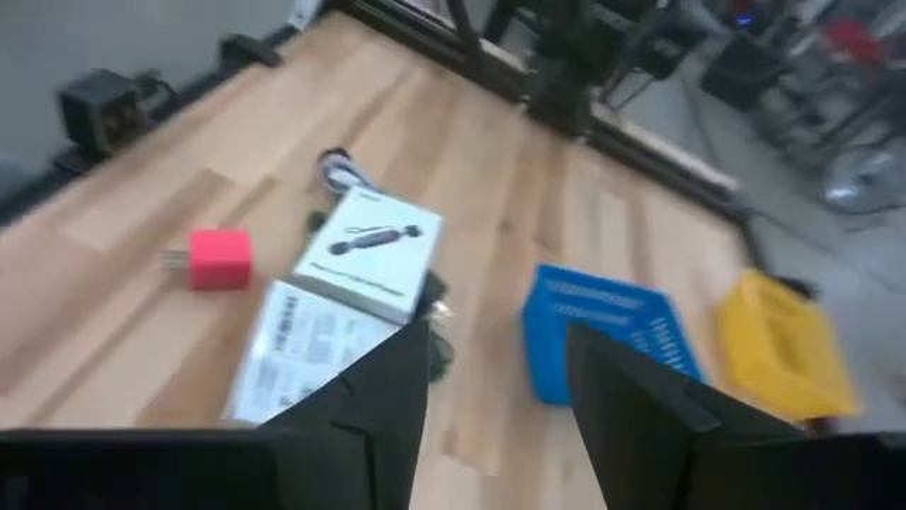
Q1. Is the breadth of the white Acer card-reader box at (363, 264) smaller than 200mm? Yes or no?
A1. yes

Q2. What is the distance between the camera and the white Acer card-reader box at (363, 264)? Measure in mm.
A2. 337mm

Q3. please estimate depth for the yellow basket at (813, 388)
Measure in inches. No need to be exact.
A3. 18in

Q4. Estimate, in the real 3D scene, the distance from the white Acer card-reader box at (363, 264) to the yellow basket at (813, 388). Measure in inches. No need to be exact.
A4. 18in

